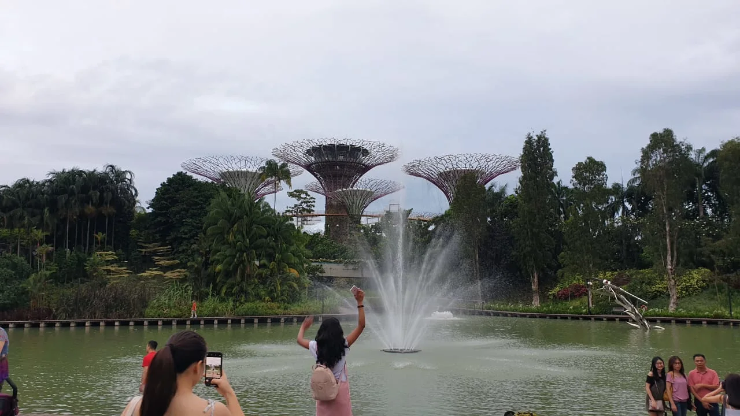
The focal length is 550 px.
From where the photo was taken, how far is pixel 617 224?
161 feet

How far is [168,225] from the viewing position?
4734cm

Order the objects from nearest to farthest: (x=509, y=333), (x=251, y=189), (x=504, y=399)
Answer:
(x=504, y=399)
(x=509, y=333)
(x=251, y=189)

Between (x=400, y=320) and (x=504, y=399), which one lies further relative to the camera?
(x=400, y=320)

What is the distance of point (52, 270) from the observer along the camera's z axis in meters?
39.0

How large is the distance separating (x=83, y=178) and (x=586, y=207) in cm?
4101

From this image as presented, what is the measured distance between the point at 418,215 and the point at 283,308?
96.6 feet

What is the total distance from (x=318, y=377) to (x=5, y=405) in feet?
11.7

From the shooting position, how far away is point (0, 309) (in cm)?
2936

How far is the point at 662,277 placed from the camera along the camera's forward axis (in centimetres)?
3797

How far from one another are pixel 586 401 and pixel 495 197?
45170mm

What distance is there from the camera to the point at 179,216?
45781 mm

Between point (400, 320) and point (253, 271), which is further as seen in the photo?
point (253, 271)

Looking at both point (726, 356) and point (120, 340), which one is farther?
point (120, 340)

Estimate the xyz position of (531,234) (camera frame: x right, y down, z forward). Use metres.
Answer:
(12.16, 2.02, 41.69)

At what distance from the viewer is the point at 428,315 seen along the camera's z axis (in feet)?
117

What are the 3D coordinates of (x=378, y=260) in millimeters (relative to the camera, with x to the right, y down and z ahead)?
(747, 4408, 46156)

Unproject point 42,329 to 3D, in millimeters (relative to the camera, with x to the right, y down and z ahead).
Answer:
(-15861, 5894, 26828)

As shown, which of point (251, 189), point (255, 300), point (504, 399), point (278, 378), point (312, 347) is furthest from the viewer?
point (251, 189)

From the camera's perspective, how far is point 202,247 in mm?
37562

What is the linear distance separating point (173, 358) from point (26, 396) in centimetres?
1094

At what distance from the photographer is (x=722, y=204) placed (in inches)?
1886

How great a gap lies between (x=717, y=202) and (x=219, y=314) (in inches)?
1690
